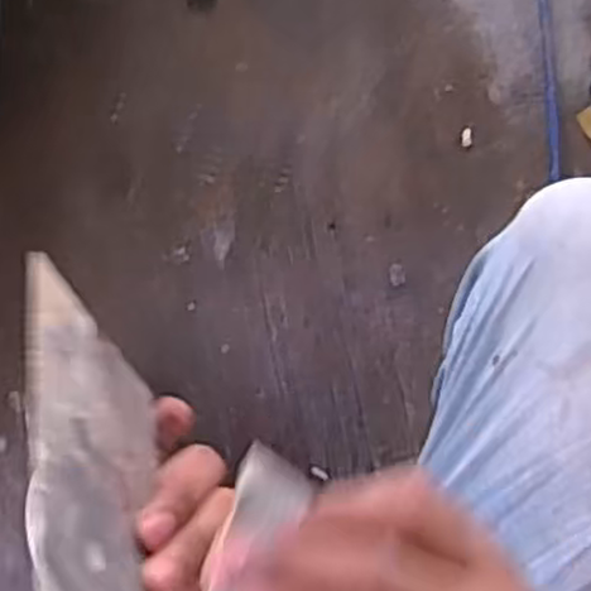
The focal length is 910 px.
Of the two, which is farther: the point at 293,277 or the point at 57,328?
the point at 293,277

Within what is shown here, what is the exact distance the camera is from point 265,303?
2.733 ft

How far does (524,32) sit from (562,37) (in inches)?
1.40

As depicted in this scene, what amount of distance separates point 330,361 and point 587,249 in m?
0.339

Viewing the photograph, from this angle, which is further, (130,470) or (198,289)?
(198,289)

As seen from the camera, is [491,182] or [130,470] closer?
[130,470]

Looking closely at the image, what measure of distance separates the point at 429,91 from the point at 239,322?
0.277 metres

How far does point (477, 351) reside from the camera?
54.6 centimetres

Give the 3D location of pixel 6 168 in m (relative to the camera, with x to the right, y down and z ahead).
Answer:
(-0.275, -0.123, 0.875)

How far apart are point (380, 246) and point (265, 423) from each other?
0.186 m

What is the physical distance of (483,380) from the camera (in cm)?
53.0

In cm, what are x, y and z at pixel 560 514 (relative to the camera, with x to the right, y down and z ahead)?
(13.4, 10.9, 47.0)

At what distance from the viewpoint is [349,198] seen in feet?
2.727

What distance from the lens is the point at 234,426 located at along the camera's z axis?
0.830m

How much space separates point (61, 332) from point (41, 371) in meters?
0.032

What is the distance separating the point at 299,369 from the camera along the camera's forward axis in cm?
82.7

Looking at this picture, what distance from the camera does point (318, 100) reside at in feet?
2.752

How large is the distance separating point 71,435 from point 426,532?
142mm

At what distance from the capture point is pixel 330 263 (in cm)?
83.0

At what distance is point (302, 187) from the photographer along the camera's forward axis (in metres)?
0.835

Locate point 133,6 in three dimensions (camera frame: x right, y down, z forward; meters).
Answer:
(-0.159, -0.282, 0.866)
